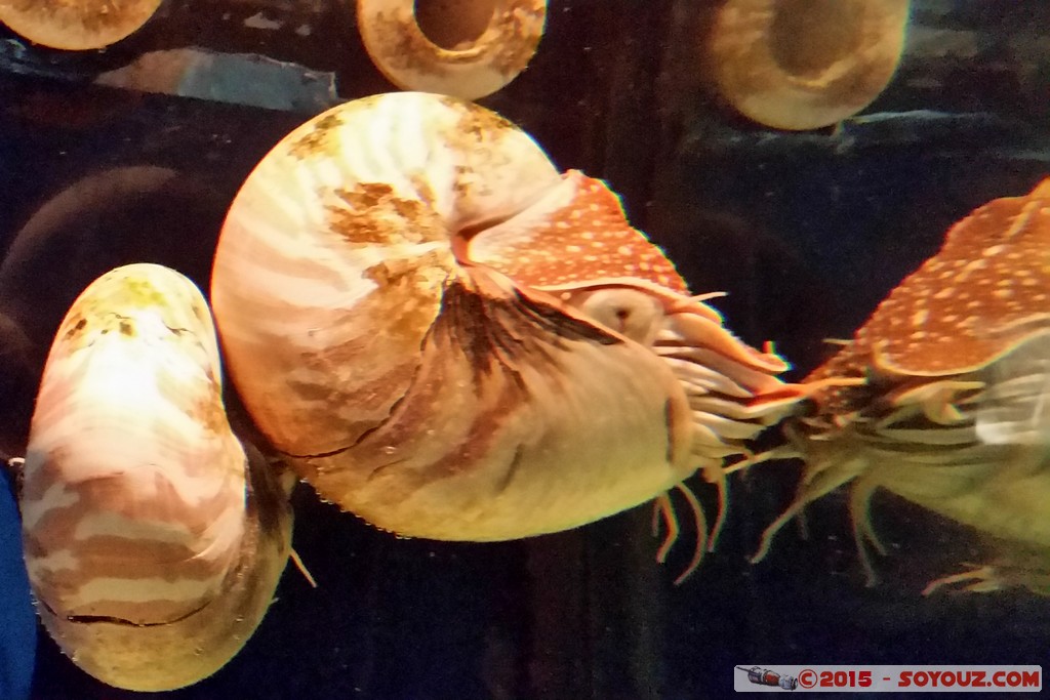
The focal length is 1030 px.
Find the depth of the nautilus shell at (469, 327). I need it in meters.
around 0.359 m
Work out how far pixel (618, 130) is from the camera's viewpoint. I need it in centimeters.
around 46.1 cm
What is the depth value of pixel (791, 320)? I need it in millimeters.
around 470 mm
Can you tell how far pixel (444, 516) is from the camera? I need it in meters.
around 0.376 m
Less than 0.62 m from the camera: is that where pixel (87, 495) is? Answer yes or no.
yes
